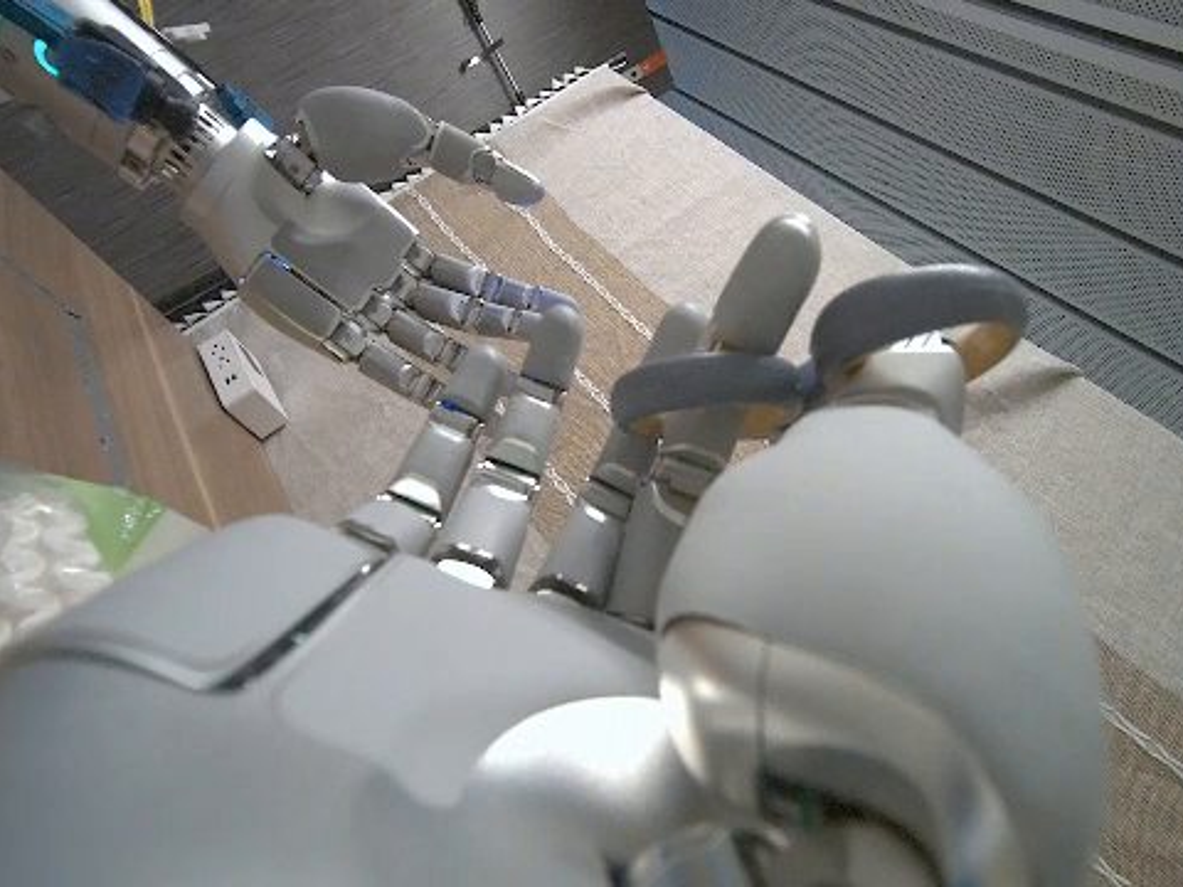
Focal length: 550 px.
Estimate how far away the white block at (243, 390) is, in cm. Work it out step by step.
Real size: about 15.6 cm
Edges: (212, 338), (270, 435)
Size in pixels = sqrt((270 - 212)^2 + (435 - 338)^2) = 113 px
Distance from the camera = focal length * real size / size in pixels = 550 * 15.6 / 113 = 75.9 cm
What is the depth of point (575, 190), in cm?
90.1
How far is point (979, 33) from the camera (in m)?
1.16
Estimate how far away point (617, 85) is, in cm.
101.7
